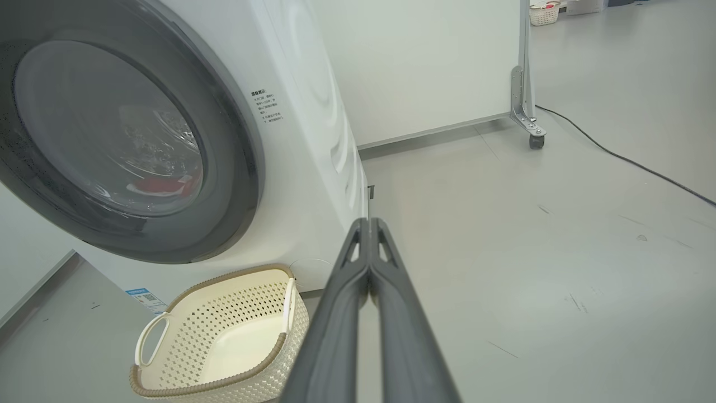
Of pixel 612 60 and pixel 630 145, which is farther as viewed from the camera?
pixel 612 60

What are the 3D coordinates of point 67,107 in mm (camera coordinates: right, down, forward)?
(-458, -180, 413)

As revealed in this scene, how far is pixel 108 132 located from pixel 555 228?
0.863m

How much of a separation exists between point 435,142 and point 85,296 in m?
1.351

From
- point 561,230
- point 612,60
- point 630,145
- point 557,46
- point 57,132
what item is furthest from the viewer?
point 557,46

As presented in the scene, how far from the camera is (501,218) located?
0.641 m

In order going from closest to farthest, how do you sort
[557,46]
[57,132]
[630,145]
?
1. [57,132]
2. [630,145]
3. [557,46]

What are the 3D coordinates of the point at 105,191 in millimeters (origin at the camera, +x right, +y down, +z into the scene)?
(-454, -52, 483)

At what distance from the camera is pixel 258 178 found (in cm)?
40.1

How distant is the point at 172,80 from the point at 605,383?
684 mm

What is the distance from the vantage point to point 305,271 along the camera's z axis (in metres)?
0.561

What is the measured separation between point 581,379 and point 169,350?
66.4cm

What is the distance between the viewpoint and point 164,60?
0.320 m

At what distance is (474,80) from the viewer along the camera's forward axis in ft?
2.790

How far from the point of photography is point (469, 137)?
0.987m

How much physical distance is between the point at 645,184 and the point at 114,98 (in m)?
1.030

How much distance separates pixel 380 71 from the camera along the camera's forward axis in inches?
32.99

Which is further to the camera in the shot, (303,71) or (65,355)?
(65,355)

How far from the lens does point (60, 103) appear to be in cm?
40.7

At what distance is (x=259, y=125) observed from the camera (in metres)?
0.384

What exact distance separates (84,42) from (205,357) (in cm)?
55.6

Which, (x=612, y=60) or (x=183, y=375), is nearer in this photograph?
(x=183, y=375)

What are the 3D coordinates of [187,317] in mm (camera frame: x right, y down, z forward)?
(-342, 195, 546)
